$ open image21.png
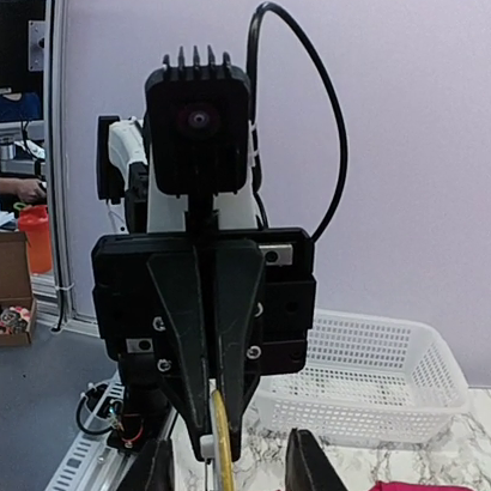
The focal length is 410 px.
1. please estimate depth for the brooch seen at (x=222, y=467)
The brooch seen at (x=222, y=467) is at a depth of 9.6cm.
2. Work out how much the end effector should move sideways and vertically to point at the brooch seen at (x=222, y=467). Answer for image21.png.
To face the brooch seen at (x=222, y=467) head-on, the hand should translate 0.0cm right and 0.5cm down.
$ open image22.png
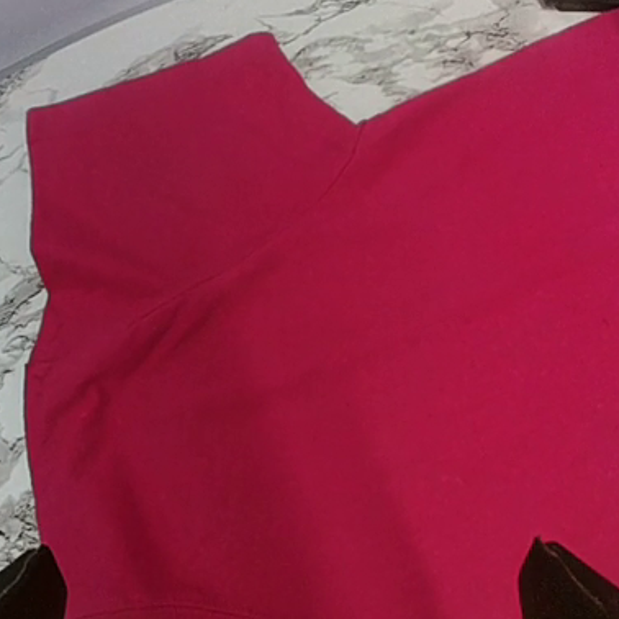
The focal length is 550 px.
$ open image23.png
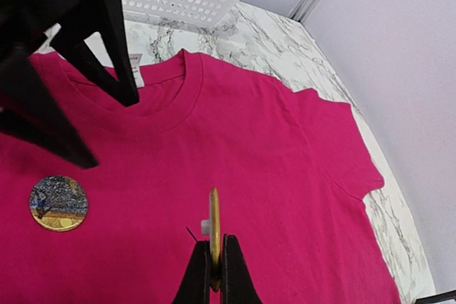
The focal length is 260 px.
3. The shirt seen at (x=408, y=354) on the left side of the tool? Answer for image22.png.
No.
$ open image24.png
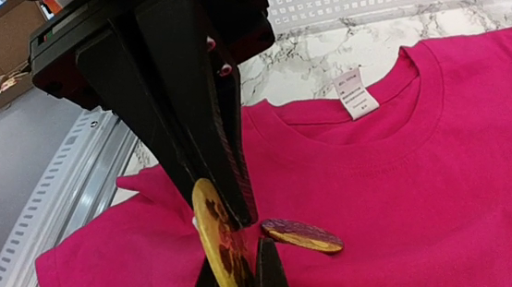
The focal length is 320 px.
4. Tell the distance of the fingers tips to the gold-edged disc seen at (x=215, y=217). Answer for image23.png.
The distance from the fingertips to the gold-edged disc seen at (x=215, y=217) is 1.9cm.
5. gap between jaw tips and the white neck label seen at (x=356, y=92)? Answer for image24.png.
The gap from the gripper tips to the white neck label seen at (x=356, y=92) is around 18.5cm.
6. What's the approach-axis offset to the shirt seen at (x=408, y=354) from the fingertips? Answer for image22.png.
Depth-wise, along the approach, the shirt seen at (x=408, y=354) lies in front of the fingers by 14.2cm.
